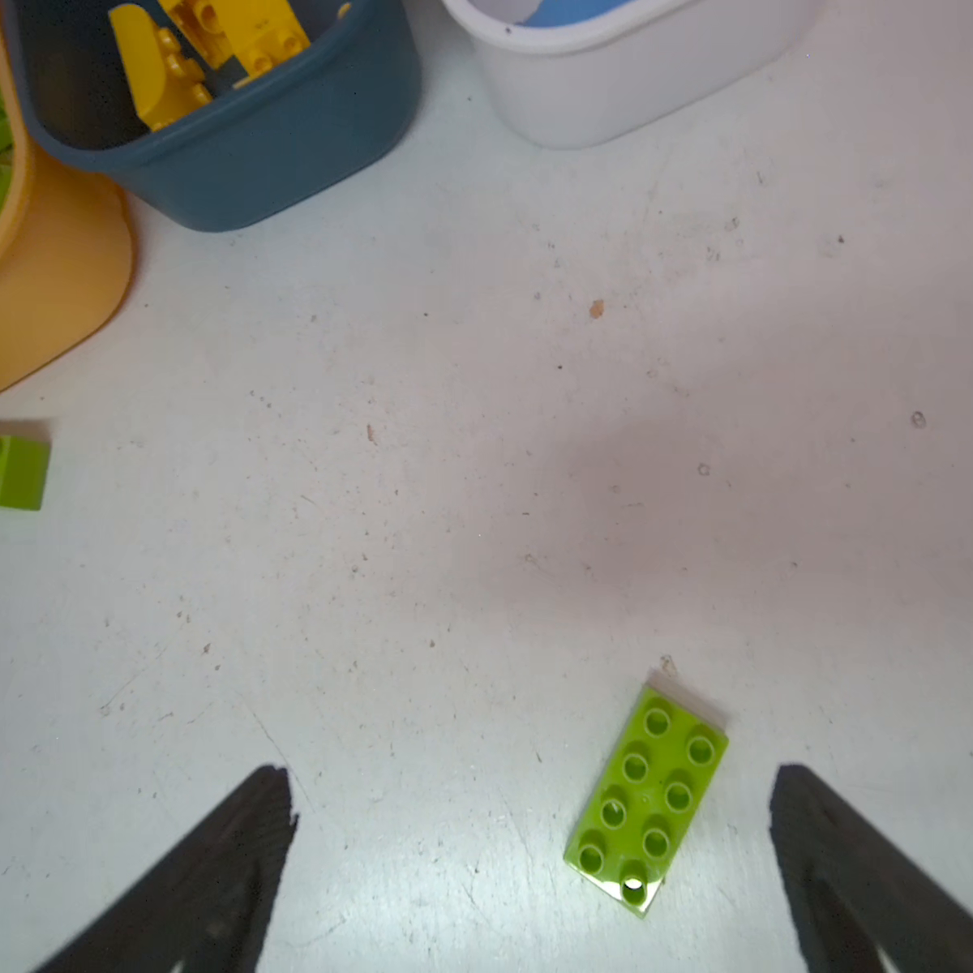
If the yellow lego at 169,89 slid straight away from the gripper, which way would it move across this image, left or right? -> left
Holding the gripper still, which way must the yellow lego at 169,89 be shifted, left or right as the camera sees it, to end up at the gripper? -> right
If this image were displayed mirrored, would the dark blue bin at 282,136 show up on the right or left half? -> right
